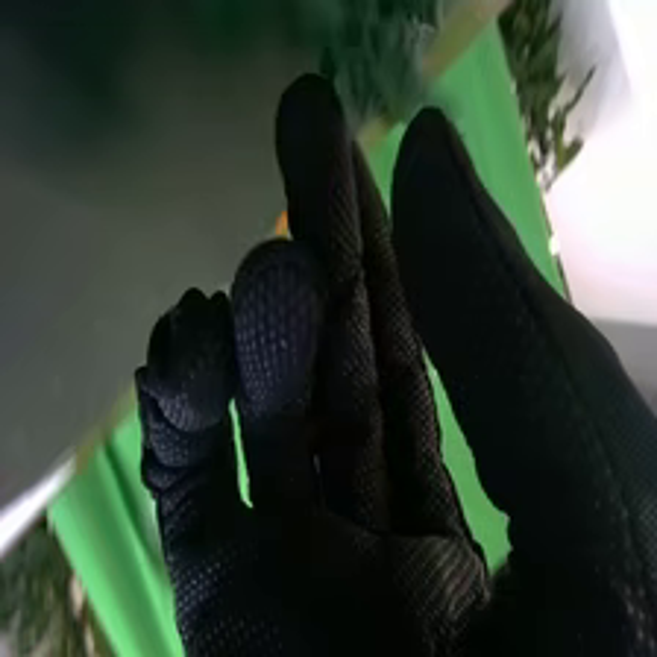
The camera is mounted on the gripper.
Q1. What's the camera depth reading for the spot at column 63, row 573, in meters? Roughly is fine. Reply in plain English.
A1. The spot at column 63, row 573 sits about 2.5 meters away.

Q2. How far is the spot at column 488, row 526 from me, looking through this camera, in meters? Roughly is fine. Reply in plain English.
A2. I'd estimate 1.4 meters.

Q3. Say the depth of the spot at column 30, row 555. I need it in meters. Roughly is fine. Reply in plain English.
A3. 2.3 meters.

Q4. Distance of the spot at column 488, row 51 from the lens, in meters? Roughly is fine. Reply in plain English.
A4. Looks like 1.1 meters.

